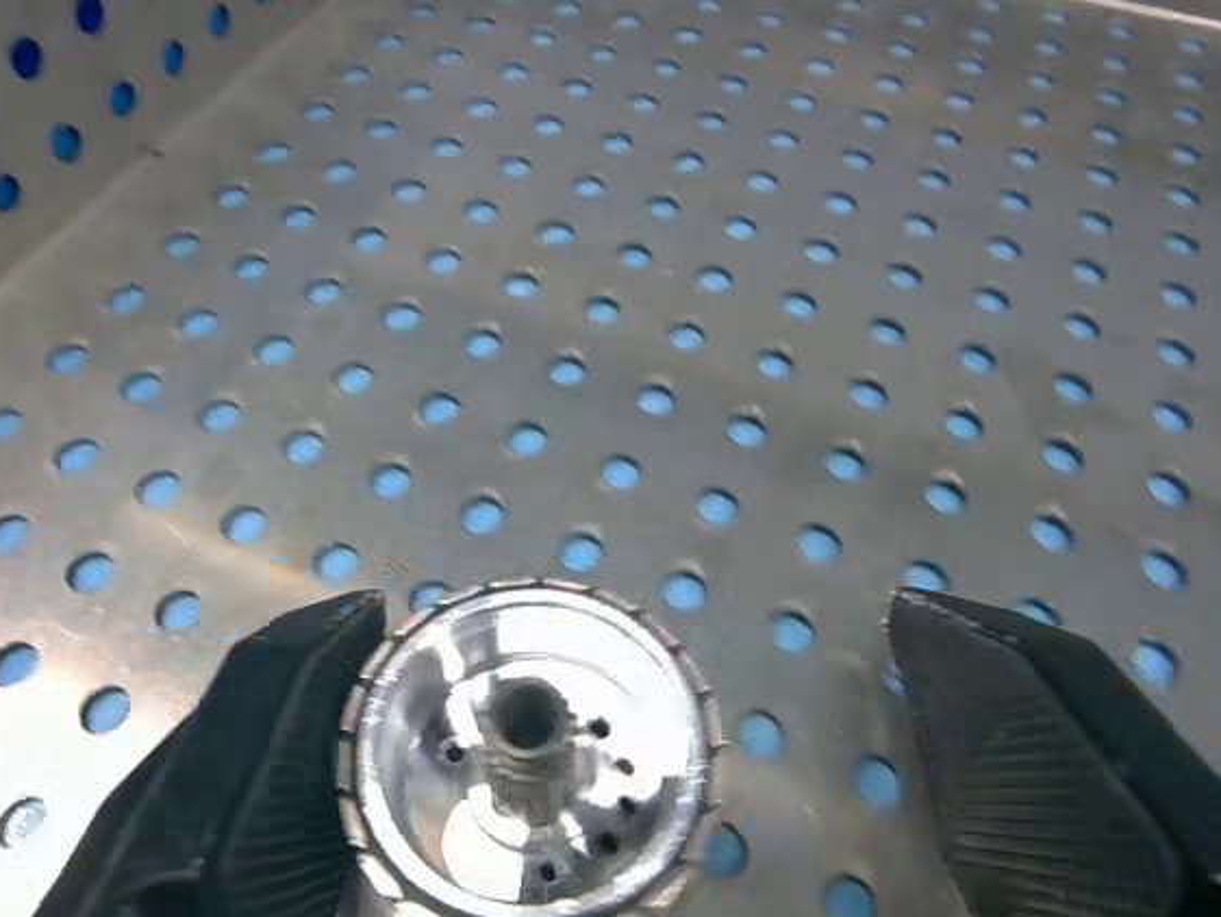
width (the roller) = 0.038 m
